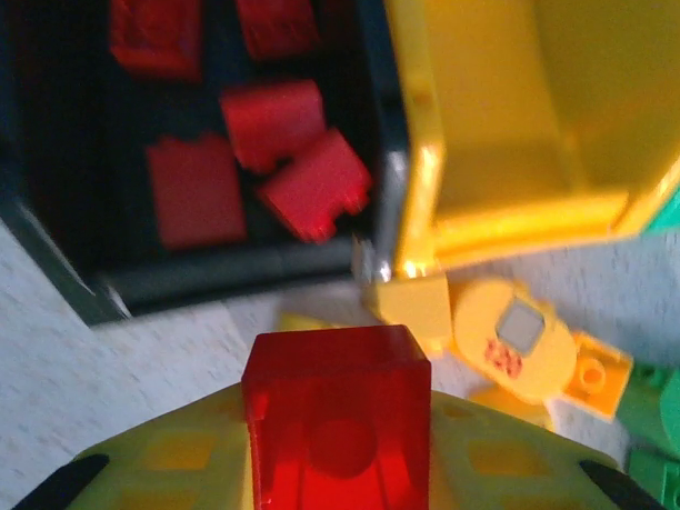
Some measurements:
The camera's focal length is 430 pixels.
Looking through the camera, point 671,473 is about 212 mm away.
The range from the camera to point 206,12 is 197 mm.
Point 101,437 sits 189 mm from the camera.
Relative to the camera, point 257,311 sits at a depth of 202 mm.
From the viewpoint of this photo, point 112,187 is 180 mm away.
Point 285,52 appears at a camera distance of 188 mm.
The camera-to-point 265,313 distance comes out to 203 mm.
